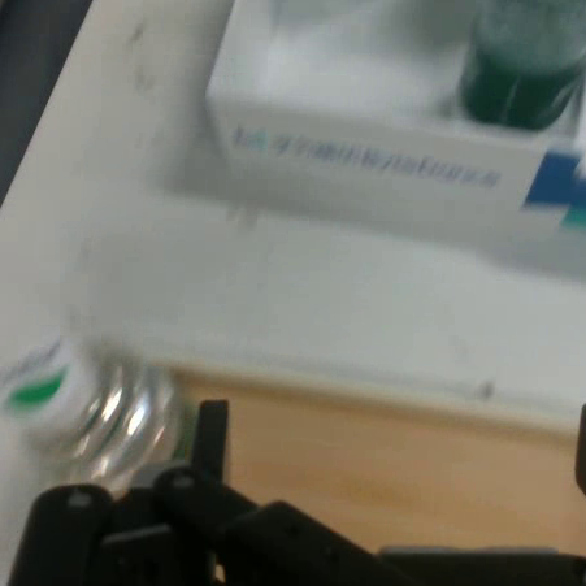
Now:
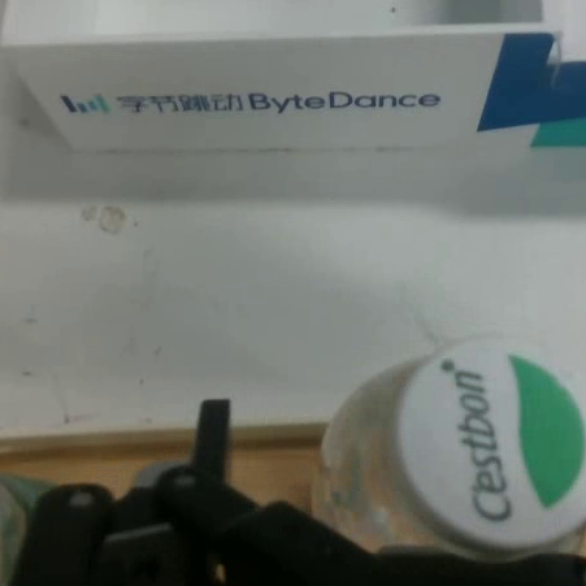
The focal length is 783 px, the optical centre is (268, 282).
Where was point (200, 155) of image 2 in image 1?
[318, 185]
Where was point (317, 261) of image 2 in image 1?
[388, 278]
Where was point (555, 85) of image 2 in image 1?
[580, 188]
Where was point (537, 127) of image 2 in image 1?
[565, 213]
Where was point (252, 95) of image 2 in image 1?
[367, 153]
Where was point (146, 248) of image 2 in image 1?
[268, 245]
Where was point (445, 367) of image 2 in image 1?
moved
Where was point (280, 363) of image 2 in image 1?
[347, 343]
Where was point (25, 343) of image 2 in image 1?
[173, 294]
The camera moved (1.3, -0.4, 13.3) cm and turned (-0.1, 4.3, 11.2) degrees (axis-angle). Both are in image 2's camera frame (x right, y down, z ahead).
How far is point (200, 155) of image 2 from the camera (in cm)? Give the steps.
Match in image 1: (318, 185)
Lens distortion: small
With the camera's turn undone = (318, 185) rotated by (0.1, -4.3, -11.2) degrees = (240, 182)
Parallax in x = 240 - 200 = 40 px
Pixels from centre = 240 - 268 = -28 px
Depth = (focal length * move right - pixels from centre * move ahead) / parallax = (783 * 1.3 - (-28) * 13.3) / 40 = (1017.9 - (-372.4)) / 40 = 1390.3 / 40 = 34.8 cm
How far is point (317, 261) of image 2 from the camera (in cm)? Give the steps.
Match in image 1: (388, 278)
Lens distortion: small
With the camera's turn undone = (388, 278) rotated by (0.1, -4.3, -11.2) degrees = (326, 259)
Parallax in x = 326 - 317 = 9 px, too small to triangulate
Depth by eye ≈ 33.3 cm
